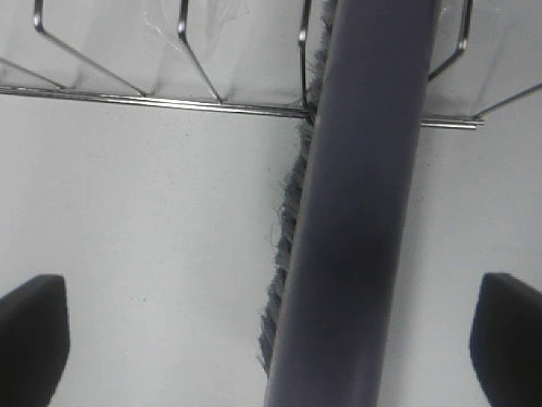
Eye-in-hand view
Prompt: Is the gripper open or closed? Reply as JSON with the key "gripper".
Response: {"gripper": "open"}

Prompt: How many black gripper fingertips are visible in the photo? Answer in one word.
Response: Two

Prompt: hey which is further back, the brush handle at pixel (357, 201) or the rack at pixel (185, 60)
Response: The rack is farther.

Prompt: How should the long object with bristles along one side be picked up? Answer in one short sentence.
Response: Grip it across its smooth, solid dark body and lift it clear of the wire rack without snagging.

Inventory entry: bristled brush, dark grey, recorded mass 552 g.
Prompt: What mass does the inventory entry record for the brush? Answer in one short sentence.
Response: The recorded mass of the brush is 552 g.

